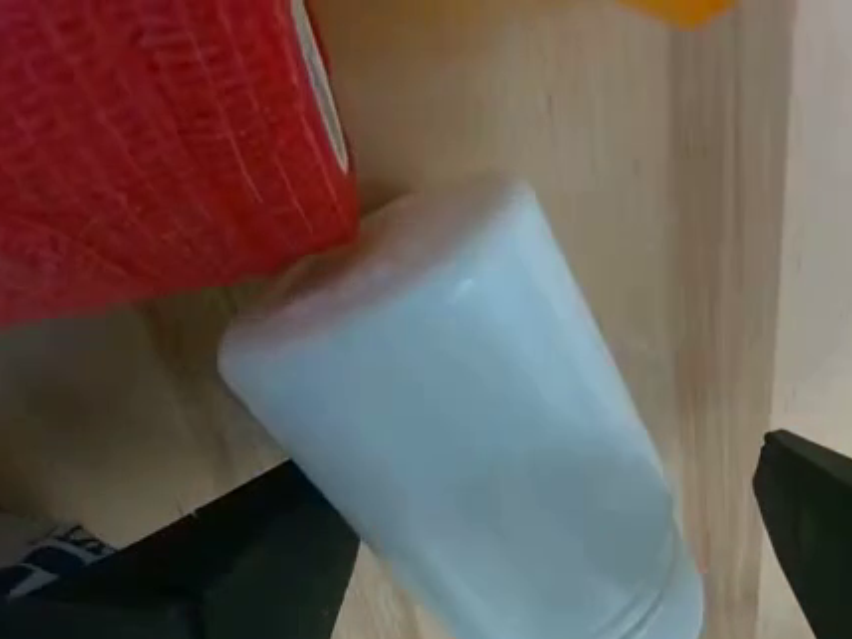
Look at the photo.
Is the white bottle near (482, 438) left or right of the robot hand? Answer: Left
